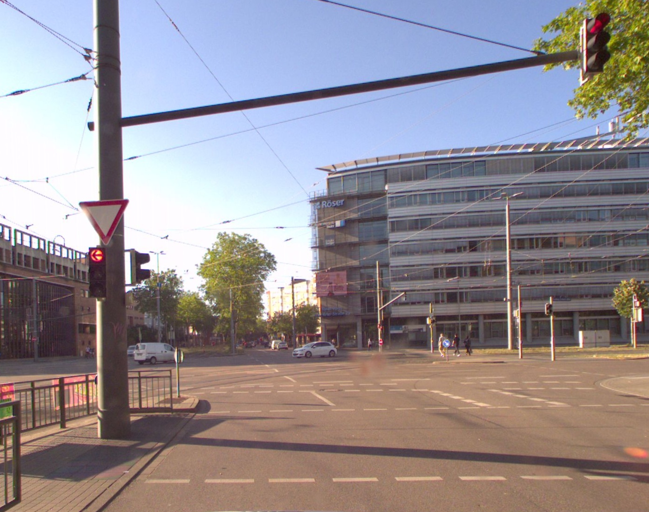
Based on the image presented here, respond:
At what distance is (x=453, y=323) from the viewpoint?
62298 millimetres

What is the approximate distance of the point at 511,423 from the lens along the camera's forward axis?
8.38 m

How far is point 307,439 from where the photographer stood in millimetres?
6693

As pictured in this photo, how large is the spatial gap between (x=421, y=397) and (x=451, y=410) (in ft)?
7.69

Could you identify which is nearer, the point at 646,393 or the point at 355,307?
the point at 646,393

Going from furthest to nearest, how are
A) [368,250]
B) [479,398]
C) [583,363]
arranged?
[368,250], [583,363], [479,398]

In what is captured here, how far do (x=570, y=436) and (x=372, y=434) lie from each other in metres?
3.01

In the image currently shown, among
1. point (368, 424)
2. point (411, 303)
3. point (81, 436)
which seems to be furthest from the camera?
point (411, 303)

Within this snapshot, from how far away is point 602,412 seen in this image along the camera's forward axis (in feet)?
31.2

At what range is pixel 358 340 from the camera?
206 feet

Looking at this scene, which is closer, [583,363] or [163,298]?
[583,363]

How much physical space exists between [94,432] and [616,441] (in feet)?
27.4

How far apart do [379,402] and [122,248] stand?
701cm

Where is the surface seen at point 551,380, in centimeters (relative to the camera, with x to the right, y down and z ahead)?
(788, 439, 1665)

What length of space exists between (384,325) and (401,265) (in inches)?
401

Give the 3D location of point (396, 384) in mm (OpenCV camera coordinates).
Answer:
(2428, 4371, 15568)

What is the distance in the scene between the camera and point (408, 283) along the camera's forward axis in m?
62.1

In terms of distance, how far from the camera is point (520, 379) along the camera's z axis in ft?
55.5

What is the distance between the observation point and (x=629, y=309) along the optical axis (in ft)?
145

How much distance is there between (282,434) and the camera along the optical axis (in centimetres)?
719

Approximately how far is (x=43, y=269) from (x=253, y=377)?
224ft

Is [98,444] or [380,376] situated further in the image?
[380,376]

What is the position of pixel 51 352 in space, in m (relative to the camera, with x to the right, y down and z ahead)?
(-43.50, 14.57, 65.08)
